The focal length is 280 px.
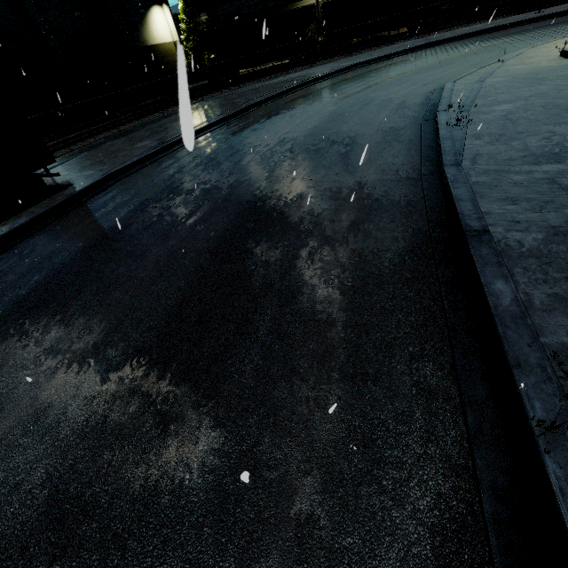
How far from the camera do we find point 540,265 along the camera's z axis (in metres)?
3.52

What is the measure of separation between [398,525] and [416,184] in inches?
239

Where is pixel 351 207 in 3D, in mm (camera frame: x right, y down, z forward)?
(1424, -1631, 6035)

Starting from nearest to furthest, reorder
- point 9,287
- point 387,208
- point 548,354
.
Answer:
1. point 548,354
2. point 387,208
3. point 9,287

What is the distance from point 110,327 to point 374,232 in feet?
15.7

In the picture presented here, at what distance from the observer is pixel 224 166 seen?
32.1 feet

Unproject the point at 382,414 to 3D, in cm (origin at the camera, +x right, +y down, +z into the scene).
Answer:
(99, 130, 283)

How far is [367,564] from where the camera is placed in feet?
6.82

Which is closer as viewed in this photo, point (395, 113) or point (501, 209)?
point (501, 209)

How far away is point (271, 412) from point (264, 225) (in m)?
4.07

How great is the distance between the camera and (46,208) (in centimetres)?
913

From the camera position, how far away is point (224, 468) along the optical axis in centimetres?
274

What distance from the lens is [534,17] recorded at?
21.7m

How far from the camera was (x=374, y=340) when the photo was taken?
3488 millimetres

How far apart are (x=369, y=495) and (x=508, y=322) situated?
2.23 metres

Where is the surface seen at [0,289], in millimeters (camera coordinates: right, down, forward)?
(-6256, 127, 6266)

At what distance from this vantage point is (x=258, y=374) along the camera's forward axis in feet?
11.3

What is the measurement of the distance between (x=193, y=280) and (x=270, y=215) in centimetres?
239

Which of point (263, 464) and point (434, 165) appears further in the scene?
point (434, 165)

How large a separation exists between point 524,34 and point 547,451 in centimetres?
2781

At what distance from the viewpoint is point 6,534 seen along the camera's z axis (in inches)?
105

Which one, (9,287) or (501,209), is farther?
(9,287)

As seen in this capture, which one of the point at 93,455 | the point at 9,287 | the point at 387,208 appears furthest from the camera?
the point at 9,287
